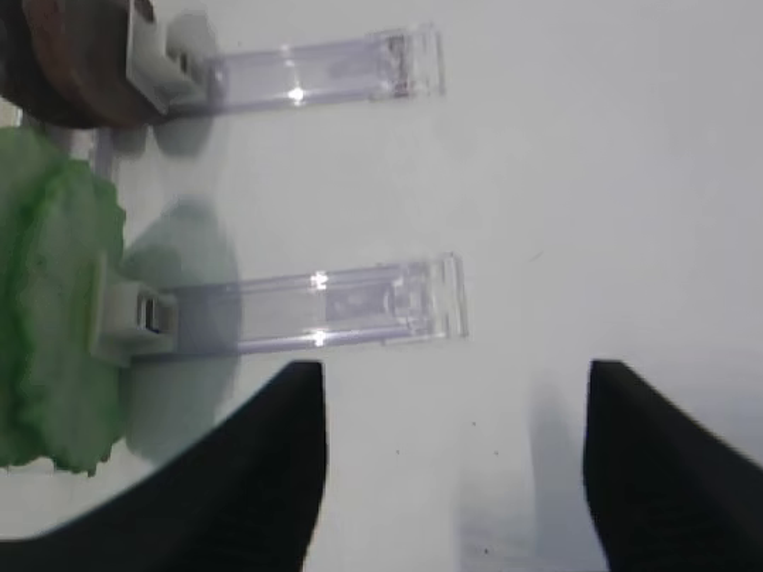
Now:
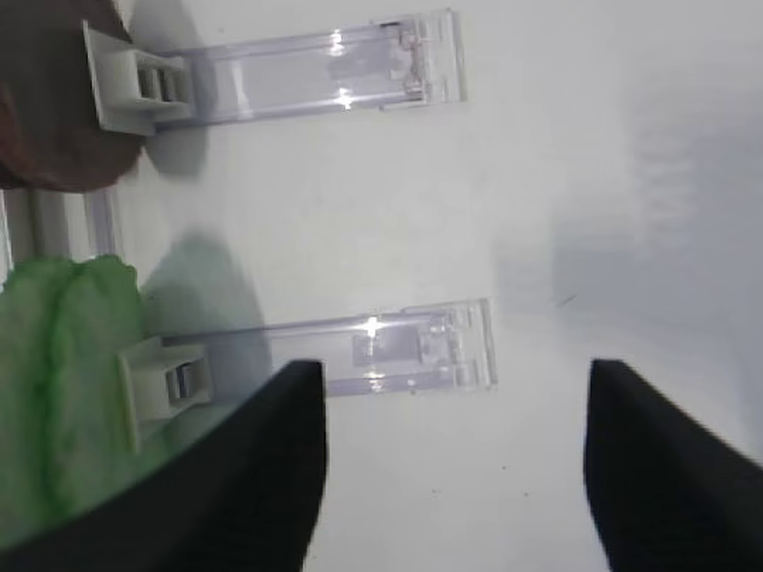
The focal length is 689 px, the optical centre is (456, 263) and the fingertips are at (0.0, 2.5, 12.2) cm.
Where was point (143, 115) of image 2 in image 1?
[160, 92]
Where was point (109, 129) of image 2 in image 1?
[131, 77]
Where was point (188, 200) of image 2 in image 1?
[185, 175]
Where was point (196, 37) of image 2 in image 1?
[217, 49]
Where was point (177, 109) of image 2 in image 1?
[191, 91]
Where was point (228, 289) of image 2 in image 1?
[209, 250]
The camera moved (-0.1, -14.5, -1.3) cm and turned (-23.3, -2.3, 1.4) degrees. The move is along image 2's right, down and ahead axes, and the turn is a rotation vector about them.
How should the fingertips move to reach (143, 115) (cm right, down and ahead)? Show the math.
In image 1: (160, 92)
Lens distortion: small
Without the rotation = (160, 92) rotated by (23.3, 2.3, -1.4) degrees = (125, -244)
Disparity in y = -244 − 115 = -359 px
Pixels from centre = -244 − 263 = -507 px
Depth = (focal length × move down − pixels from centre × move ahead) / disparity = (689 × (-14.5) − (-507) × (-1.3)) / (-359) = (-9990.5 − 659.1) / (-359) = -10649.6 / (-359) = 29.7 cm
Right of the camera = (x − centre x) × depth / focal length = (143 − 456) × 29.7 / 689 = -13.5 cm
Down from the camera = (y − centre y) × depth / focal length = (115 − 263) × 29.7 / 689 = -6.4 cm
Offset = (right, down, depth) − fingertips = (-13.5, -6.4, 29.7) − (0.0, 2.5, 12.2) = (-13.5, -8.9, 17.5) cm
Is that point where the fingertips would close? no
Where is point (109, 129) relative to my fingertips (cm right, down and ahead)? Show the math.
In image 1: (131, 77)
Lens distortion: small
Without the rotation = (131, 77) rotated by (23.3, 2.3, -1.4) degrees = (87, -264)
Disparity in y = -264 − 129 = -393 px
Pixels from centre = -264 − 263 = -527 px
Depth = (focal length × move down − pixels from centre × move ahead) / disparity = (689 × (-14.5) − (-527) × (-1.3)) / (-393) = (-9990.5 − 685.1) / (-393) = -10675.6 / (-393) = 27.2 cm
Right of the camera = (x − centre x) × depth / focal length = (109 − 456) × 27.2 / 689 = -13.7 cm
Down from the camera = (y − centre y) × depth / focal length = (129 − 263) × 27.2 / 689 = -5.3 cm
Offset = (right, down, depth) − fingertips = (-13.7, -5.3, 27.2) − (0.0, 2.5, 12.2) = (-13.7, -7.8, 15.0) cm
Is that point where the fingertips would close? no
